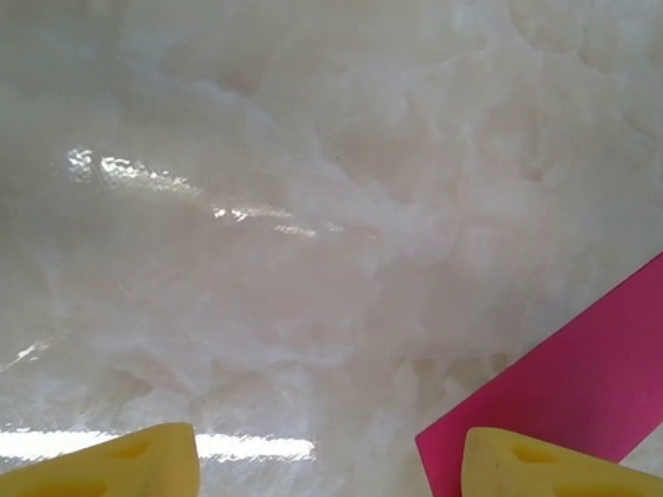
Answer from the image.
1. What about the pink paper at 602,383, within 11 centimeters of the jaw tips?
no
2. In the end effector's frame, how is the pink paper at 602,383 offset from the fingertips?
right by 12.0 centimeters / down by 8.7 centimeters / forward by 12.4 centimeters
